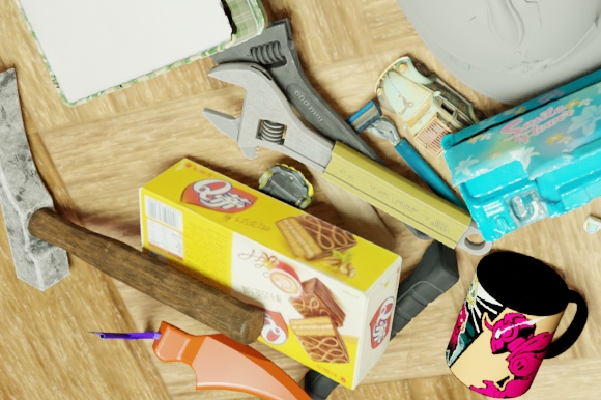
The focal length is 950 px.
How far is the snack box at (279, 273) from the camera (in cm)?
81.7
